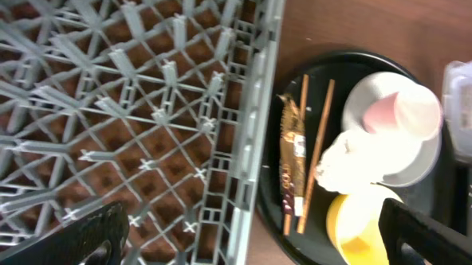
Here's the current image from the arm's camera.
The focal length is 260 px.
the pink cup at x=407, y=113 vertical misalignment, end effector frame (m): down: 0.070
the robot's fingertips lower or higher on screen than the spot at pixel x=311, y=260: higher
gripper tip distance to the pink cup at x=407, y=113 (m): 0.328
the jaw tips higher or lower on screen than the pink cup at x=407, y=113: lower
